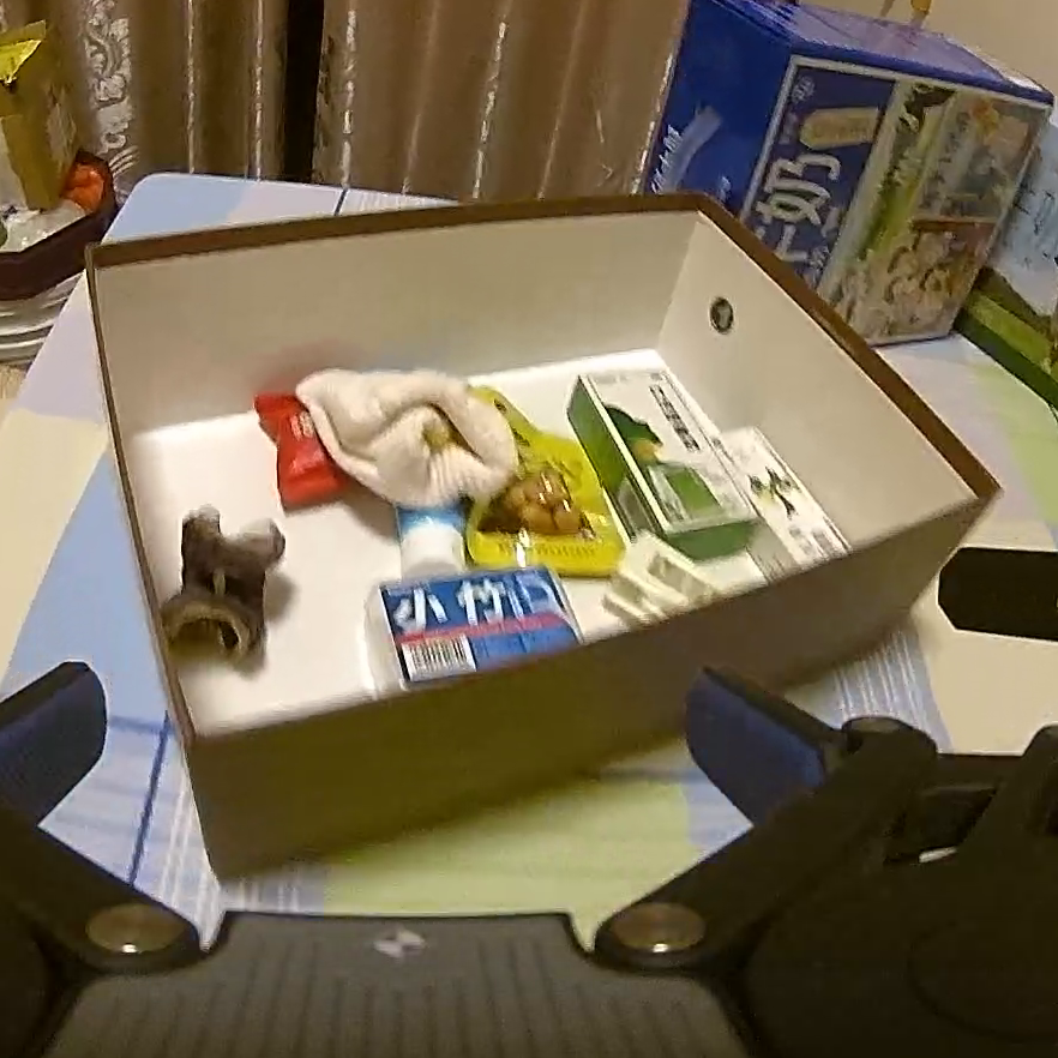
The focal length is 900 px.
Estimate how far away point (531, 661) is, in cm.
24.7
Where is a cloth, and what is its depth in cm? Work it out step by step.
Location: (390, 426)
Opposite edges: (320, 437), (514, 442)
Span in pixels = √((514 - 320)² + (442 - 437)²) = 194 px
Physical span ≈ 9.0 cm
Depth = focal length × physical span / span in pixels = 900 × 9.0 / 194 = 41.8 cm
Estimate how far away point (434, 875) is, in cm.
31.4
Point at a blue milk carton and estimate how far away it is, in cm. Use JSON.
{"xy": [863, 144], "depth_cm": 45.5}
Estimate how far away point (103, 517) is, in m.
0.42
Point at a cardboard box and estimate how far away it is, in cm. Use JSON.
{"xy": [523, 296], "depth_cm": 48.6}
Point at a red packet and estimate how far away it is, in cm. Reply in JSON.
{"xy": [310, 475], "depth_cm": 42.7}
